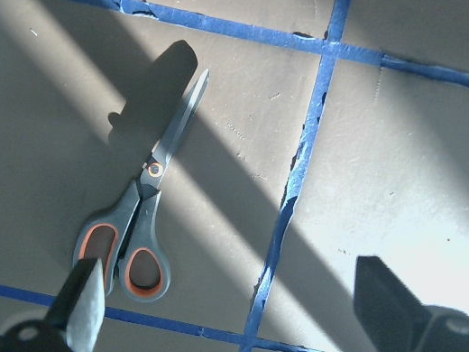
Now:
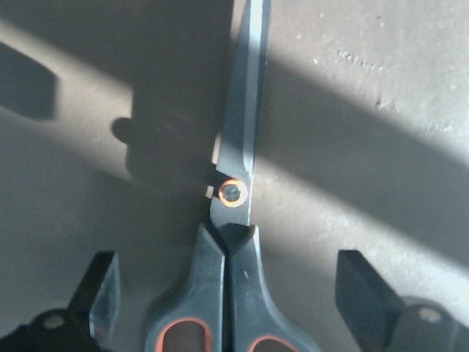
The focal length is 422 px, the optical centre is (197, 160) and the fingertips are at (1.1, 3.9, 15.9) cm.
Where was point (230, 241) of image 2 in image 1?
[145, 193]
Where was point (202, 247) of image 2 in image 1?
[130, 191]
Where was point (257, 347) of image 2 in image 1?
[138, 253]
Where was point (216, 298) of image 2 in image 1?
[127, 219]
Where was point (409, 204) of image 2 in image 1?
[237, 208]
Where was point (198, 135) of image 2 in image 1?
[149, 136]
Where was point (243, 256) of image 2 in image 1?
[149, 203]
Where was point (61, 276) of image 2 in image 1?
[51, 179]
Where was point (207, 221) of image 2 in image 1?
[138, 179]
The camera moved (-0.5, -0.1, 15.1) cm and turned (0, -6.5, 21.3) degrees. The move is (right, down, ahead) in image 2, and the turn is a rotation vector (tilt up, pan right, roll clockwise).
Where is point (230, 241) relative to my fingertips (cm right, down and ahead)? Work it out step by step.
Match in image 1: (145, 193)
Lens distortion: small
Corrected for the turn = (145, 193) rotated by (0, 6.5, -21.3) degrees = (207, 201)
Parallax in y = 201 - 241 = -40 px
Pixels from centre = 201 - 160 = 41 px
Depth = (focal length * move down - pixels from centre * move ahead) / parallax = (422 * (-0.1) - 41 * 15.1) / (-40) = (-42.2 - 619.1) / (-40) = -661.3 / (-40) = 16.5 cm
Right of the camera = (x - centre x) * depth / focal length = (230 - 197) * 16.5 / 422 = 1.3 cm
Down from the camera = (y - centre y) * depth / focal length = (241 - 160) * 16.5 / 422 = 3.2 cm
Offset = (right, down, depth) - fingertips = (1.3, 3.2, 16.5) - (1.1, 3.9, 15.9) = (0.2, -0.7, 0.6) cm
Is that point where the fingertips would close? maybe
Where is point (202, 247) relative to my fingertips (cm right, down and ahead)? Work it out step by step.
Match in image 1: (130, 191)
Lens distortion: small
Corrected for the turn = (130, 191) rotated by (0, 6.5, -21.3) degrees = (193, 204)
Parallax in y = 204 - 247 = -43 px
Pixels from centre = 204 - 160 = 44 px
Depth = (focal length * move down - pixels from centre * move ahead) / parallax = (422 * (-0.1) - 44 * 15.1) / (-43) = (-42.2 - 664.4) / (-43) = -706.6 / (-43) = 16.4 cm
Right of the camera = (x - centre x) * depth / focal length = (202 - 197) * 16.4 / 422 = 0.2 cm
Down from the camera = (y - centre y) * depth / focal length = (247 - 160) * 16.4 / 422 = 3.4 cm
Offset = (right, down, depth) - fingertips = (0.2, 3.4, 16.4) - (1.1, 3.9, 15.9) = (-0.9, -0.5, 0.5) cm
Is that point where the fingertips would close? maybe
